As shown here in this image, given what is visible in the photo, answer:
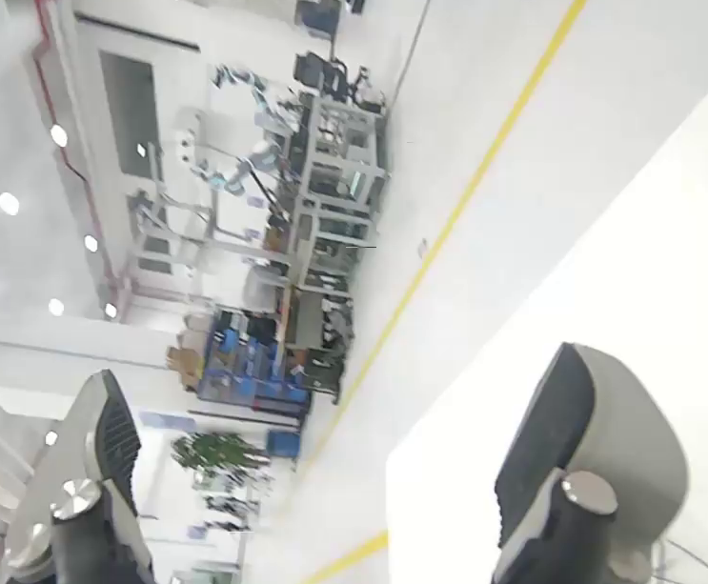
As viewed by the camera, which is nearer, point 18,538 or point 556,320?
point 18,538

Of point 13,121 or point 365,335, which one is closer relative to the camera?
point 365,335

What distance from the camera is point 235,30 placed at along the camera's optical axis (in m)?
4.900

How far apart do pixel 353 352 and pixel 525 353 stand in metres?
3.232

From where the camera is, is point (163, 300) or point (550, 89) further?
point (163, 300)

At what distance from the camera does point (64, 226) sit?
5105mm

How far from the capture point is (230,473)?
4865mm

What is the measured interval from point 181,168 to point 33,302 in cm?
245.1

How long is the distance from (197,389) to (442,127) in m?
3.343

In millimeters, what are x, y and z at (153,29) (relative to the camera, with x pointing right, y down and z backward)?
(-2206, -2806, -4856)

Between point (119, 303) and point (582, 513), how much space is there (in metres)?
7.085

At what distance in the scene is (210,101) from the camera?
519.2 cm

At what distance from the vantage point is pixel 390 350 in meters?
2.935

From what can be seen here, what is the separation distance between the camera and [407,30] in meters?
3.737

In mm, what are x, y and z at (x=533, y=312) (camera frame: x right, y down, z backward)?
(223, 32, -552)

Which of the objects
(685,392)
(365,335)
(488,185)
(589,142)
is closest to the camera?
(685,392)

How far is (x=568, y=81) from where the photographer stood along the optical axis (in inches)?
69.96

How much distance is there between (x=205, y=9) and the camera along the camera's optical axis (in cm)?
482.1

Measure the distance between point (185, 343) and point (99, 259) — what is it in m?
2.676

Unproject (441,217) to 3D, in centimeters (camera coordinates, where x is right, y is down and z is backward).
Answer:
(50.0, -40.6, -260.5)

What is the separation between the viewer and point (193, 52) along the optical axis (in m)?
5.003

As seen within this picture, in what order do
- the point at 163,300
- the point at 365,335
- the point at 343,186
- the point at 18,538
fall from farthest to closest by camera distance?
the point at 163,300, the point at 343,186, the point at 365,335, the point at 18,538

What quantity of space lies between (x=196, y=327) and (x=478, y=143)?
336.3 centimetres
